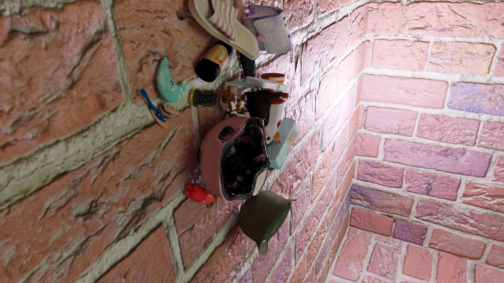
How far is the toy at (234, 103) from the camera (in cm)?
105.5
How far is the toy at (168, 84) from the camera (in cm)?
82.5
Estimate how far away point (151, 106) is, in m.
0.795
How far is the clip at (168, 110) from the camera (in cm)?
83.7
